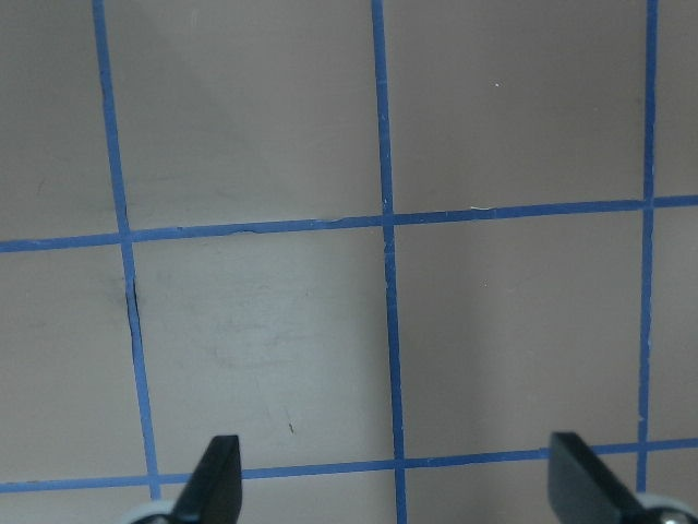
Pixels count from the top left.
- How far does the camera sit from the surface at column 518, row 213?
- Roughly 46.5 cm
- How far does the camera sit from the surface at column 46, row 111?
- Roughly 44.5 cm
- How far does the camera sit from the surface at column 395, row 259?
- Roughly 46.8 cm
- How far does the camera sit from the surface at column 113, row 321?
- Roughly 47.1 cm
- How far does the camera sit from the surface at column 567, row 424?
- Roughly 49.3 cm
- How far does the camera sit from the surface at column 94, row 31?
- Roughly 43.7 cm
